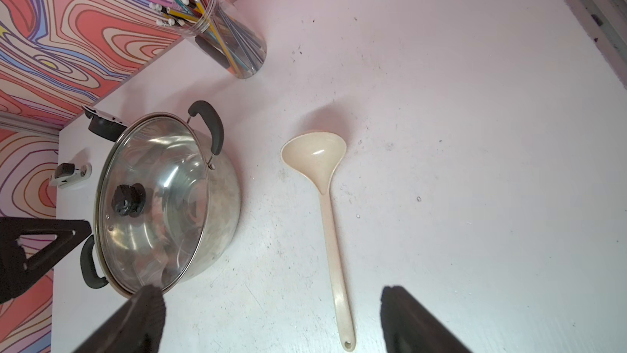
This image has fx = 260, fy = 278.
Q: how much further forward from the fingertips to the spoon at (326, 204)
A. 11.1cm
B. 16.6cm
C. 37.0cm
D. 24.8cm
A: D. 24.8cm
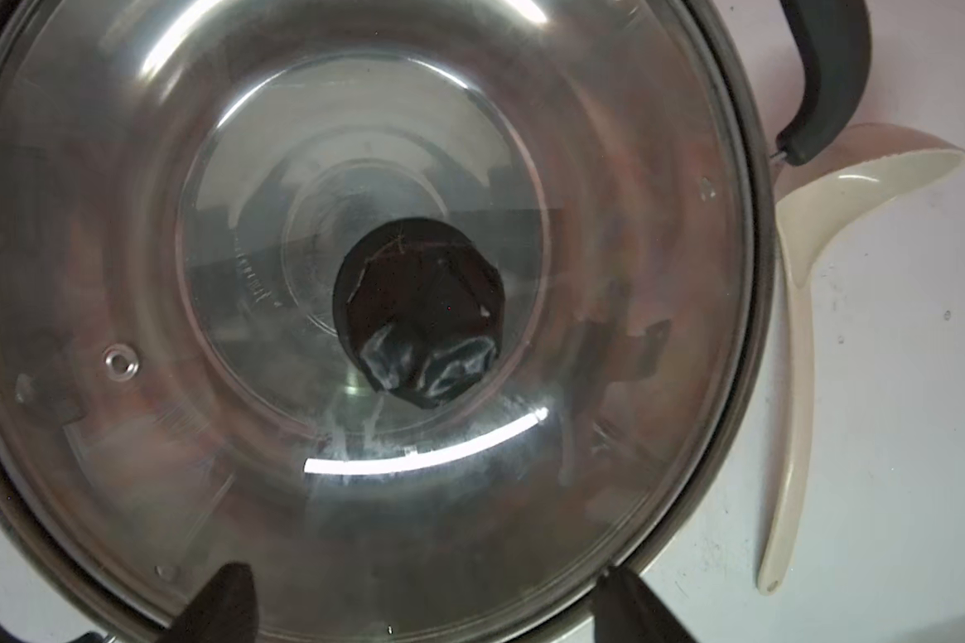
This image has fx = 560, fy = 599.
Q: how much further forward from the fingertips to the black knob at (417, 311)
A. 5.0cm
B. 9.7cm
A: A. 5.0cm
